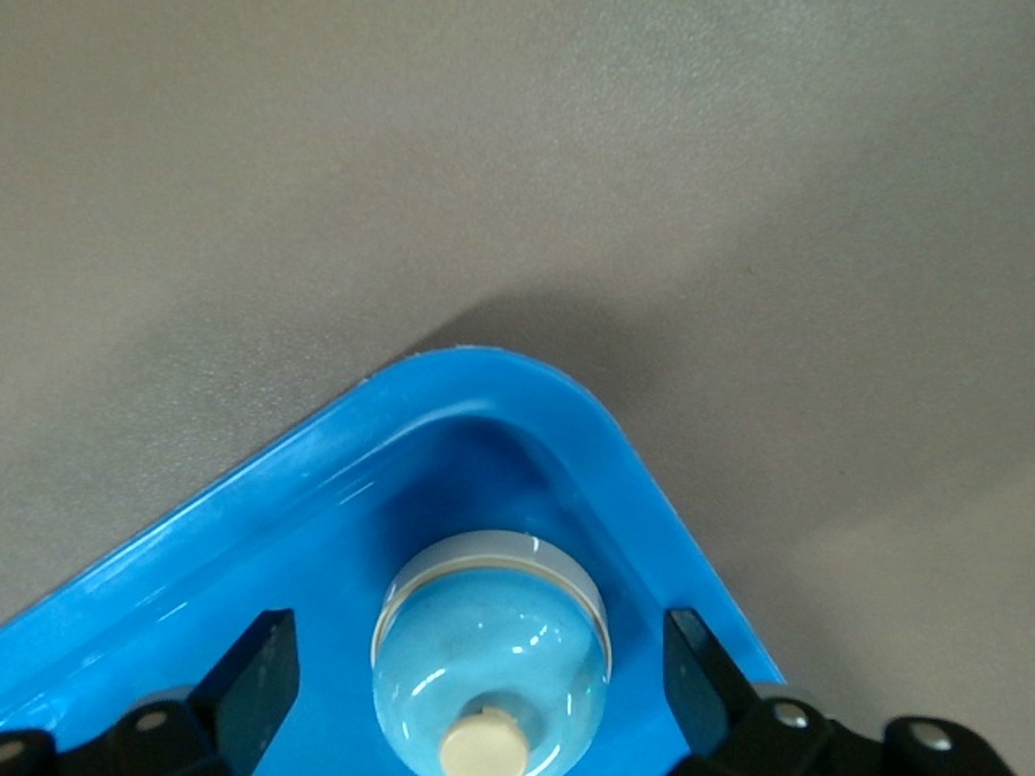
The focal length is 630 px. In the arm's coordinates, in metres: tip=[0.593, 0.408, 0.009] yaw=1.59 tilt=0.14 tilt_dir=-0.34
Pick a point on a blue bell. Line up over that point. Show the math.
Blue bell: at (489, 650)
Where the gripper would land: (480, 618)
Offset right in the image ~ 0.004 m
Offset up in the image ~ 0.006 m, after correcting for the viewing angle (in raw pixels, the point is below the landing spot)
Image right, in the arm's axes = (cos(yaw), sin(yaw)) = (cos(1.59), sin(1.59)) = (-0.019, 1.000)
Image up, in the arm's axes = (-sin(yaw), cos(yaw)) = (-1.000, -0.019)
Move = offset right * image right + offset up * image up = 0.004 * (-0.019, 1.000) + 0.006 * (-1.000, -0.019) = (-0.006, 0.004) m
Goal = tip + move = (0.593, 0.408) + (-0.006, 0.004) = (0.587, 0.412) m
Length of the move = sqrt((-0.006)**2 + 0.004**2) = 0.007 m
Lined up already (within 0.02 m)? 0.007 < 0.02, so yes
